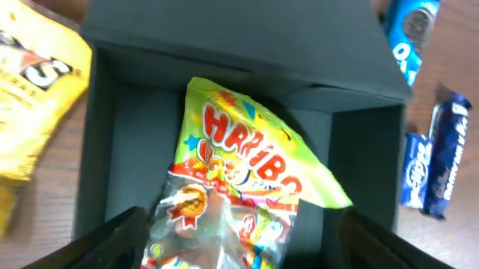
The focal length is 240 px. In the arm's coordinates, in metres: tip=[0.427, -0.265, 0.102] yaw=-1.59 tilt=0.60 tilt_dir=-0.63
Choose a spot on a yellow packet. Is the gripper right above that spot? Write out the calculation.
Yellow packet: at (46, 52)
Where the gripper would land: (196, 183)
Error right in the image ≈ -0.087 m
Error up in the image ≈ 0.078 m
Image right, in the arm's axes = (cos(yaw), sin(yaw)) = (cos(-1.59), sin(-1.59)) = (-0.019, -1.000)
Image up, in the arm's axes = (-sin(yaw), cos(yaw)) = (1.000, -0.019)
Move = error right * image right + error up * image up = -0.087 * (-0.019, -1.000) + 0.078 * (1.000, -0.019) = (0.080, 0.086) m
Goal = tip + move = (0.427, -0.265) + (0.080, 0.086) = (0.507, -0.179) m
Distance to move = sqrt(0.080^2 + 0.086^2) = 0.117 m
Lined up (within 0.02 m)? 0.117 >= 0.02, so no
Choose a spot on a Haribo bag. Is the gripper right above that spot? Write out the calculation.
Haribo bag: at (247, 168)
Where the gripper would land: (196, 183)
Error right in the image ≈ 0.034 m
Error up in the image ≈ 0.011 m
Image right, in the arm's axes = (cos(yaw), sin(yaw)) = (cos(-1.59), sin(-1.59)) = (-0.019, -1.000)
Image up, in the arm's axes = (-sin(yaw), cos(yaw)) = (1.000, -0.019)
Move = error right * image right + error up * image up = 0.034 * (-0.019, -1.000) + 0.011 * (1.000, -0.019) = (0.010, -0.034) m
Goal = tip + move = (0.427, -0.265) + (0.010, -0.034) = (0.437, -0.299) m
Distance to move = sqrt(0.010^2 + (-0.034)^2) = 0.035 m
Lined up (within 0.02 m)? 0.035 >= 0.02, so no
